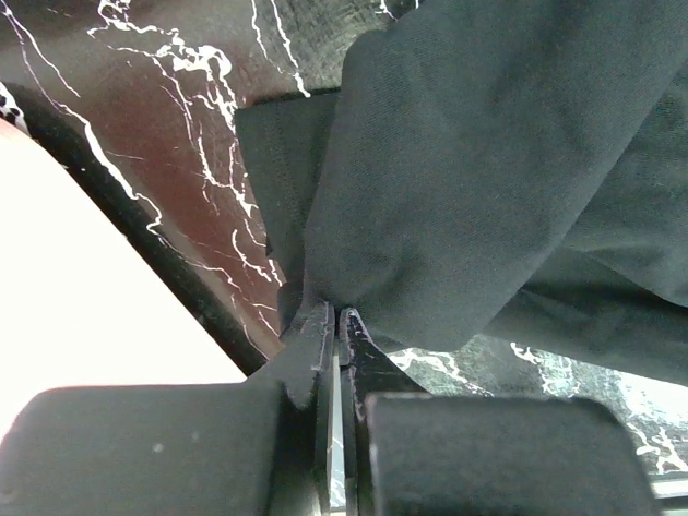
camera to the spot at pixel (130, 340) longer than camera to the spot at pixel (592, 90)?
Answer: yep
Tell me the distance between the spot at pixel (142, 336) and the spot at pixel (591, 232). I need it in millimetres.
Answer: 278 mm
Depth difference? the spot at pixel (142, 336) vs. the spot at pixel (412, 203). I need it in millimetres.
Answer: 137 mm
